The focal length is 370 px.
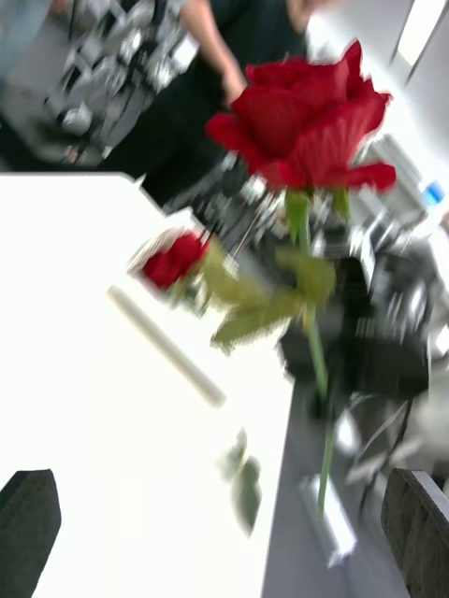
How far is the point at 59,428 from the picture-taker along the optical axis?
41.8cm

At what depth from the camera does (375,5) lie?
3578mm

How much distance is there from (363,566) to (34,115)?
315.6cm

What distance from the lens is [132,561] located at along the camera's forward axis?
15.22 inches

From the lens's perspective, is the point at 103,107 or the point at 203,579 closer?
the point at 203,579

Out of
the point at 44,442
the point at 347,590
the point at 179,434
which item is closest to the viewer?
the point at 44,442

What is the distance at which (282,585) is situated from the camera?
1.57 metres

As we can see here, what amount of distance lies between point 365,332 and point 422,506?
0.705 feet

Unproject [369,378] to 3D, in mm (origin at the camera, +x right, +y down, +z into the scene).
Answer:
(115, 63, 286)

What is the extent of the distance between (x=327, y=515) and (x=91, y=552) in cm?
199.5

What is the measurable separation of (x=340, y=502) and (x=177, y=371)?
2.20 meters

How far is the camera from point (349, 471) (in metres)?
2.65

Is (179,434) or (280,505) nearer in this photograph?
(179,434)

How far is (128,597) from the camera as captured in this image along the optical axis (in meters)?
0.36

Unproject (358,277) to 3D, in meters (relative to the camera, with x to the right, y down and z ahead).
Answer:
(0.112, -0.017, 0.300)

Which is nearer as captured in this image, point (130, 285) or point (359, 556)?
point (130, 285)

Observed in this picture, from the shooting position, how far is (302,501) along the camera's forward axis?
2043mm

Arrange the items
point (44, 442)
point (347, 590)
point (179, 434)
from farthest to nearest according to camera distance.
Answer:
point (347, 590) → point (179, 434) → point (44, 442)

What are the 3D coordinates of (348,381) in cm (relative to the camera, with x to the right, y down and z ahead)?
(10.0, 6.6, 29.2)

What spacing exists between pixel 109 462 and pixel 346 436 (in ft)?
9.26

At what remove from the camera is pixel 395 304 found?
0.31 meters

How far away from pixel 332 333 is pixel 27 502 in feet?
0.82

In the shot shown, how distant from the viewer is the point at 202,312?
0.82 meters
